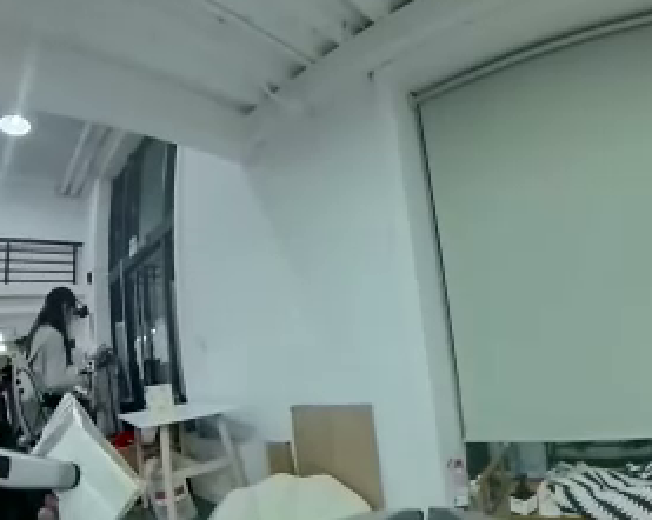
is point (326, 205) behind point (549, 132) depth-wise
Return a boolean.
true
Which has the larger distance to the camera, point (424, 10) or point (559, 295)?
point (424, 10)
Point (132, 165) and point (535, 500): which is further from the camera?
point (132, 165)
How far back from the lens is point (196, 67)?
2.08 m
